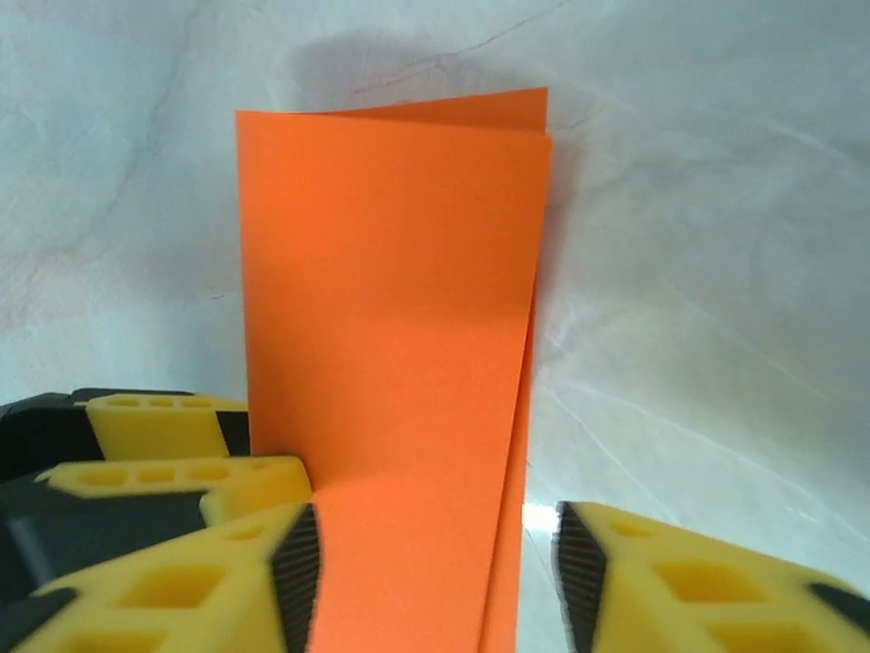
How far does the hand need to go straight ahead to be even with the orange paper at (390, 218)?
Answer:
0.064 meters
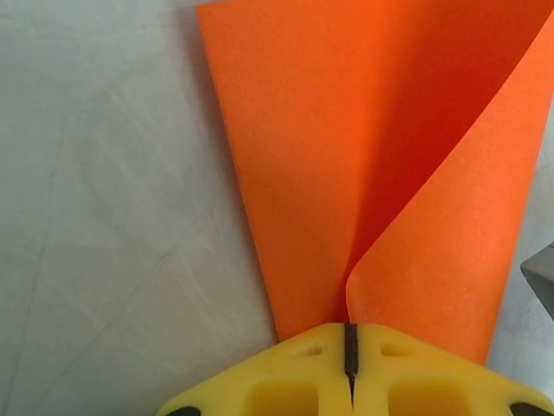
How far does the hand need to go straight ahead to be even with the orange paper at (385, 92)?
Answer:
0.016 meters
